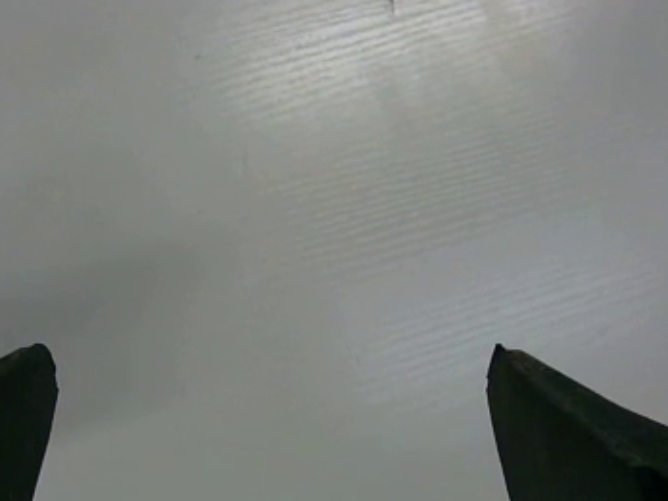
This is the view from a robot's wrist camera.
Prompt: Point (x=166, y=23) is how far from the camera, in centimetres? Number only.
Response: 26.0

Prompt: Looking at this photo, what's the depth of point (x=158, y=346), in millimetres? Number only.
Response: 282

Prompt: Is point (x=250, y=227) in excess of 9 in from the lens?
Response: Yes.

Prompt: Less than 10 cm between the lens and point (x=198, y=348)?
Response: No.

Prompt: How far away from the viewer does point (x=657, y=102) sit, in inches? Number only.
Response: 12.8

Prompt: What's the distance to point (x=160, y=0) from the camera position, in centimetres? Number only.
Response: 25.8

